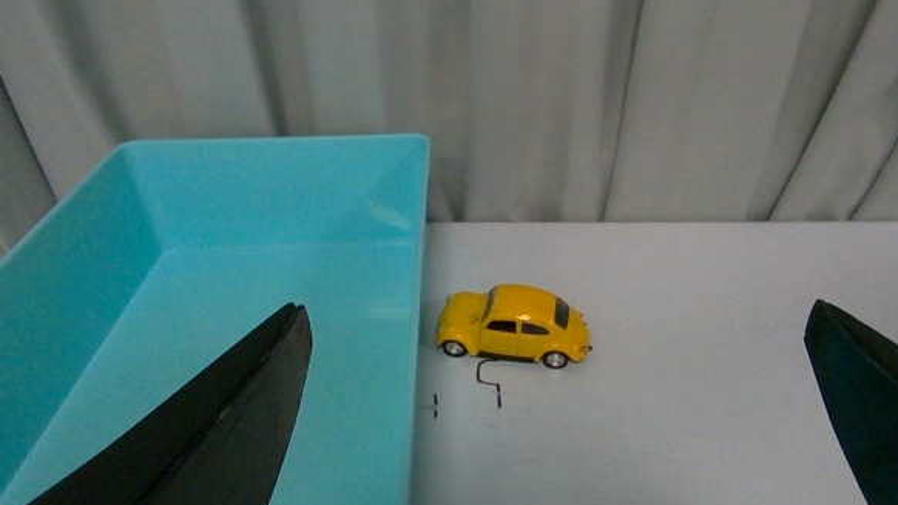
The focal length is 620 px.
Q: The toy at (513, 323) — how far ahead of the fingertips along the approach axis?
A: 22.7 cm.
